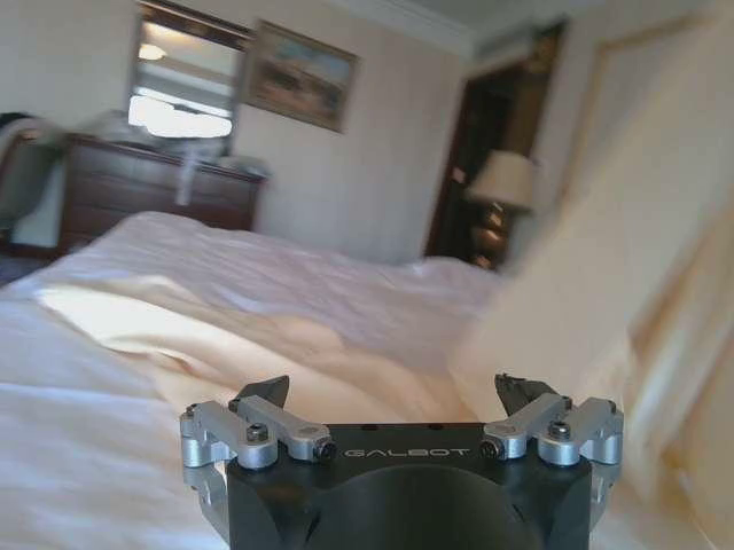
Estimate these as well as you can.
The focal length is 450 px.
The depth at the clothes at 288,343 is 0.49m.
The point at 422,166 sits 3.99m from the camera.
The distance between the camera and the point at 98,177 comes out to 2.76m.
Along the camera's viewing axis, the point at 120,29 is 3.02m out.
The clothes at 288,343 and the point at 158,193 sit about 2.79m from each other.
From where the picture was taken, the point at 551,149 is about 2.79m away.
